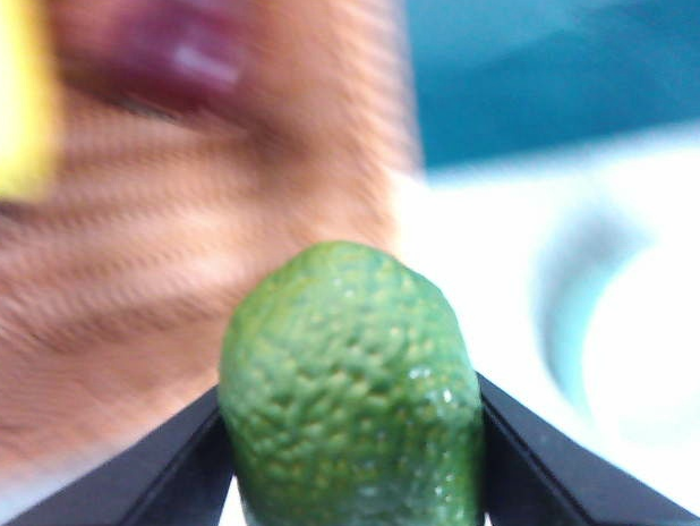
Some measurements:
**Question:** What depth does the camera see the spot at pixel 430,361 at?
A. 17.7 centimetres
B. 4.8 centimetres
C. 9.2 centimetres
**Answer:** C.

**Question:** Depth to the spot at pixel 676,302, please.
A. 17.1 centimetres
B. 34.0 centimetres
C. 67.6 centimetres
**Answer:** B.

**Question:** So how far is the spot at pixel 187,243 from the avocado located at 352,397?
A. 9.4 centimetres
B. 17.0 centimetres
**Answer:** B.

